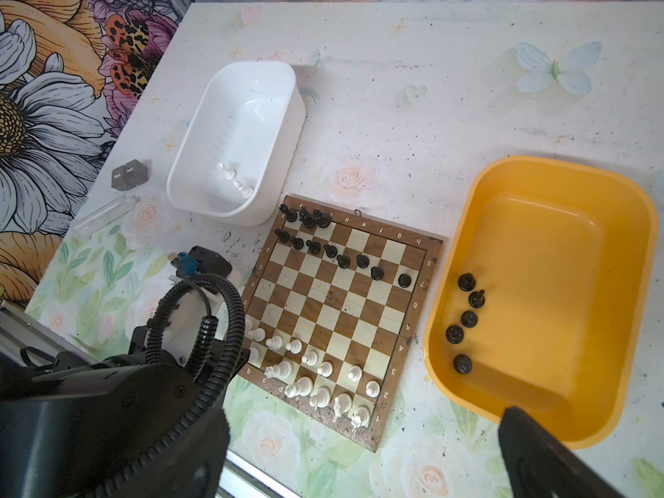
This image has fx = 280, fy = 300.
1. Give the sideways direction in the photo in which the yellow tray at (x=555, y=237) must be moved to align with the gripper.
left
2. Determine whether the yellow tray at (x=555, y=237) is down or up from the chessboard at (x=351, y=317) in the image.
up
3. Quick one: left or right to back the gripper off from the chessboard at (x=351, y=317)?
right
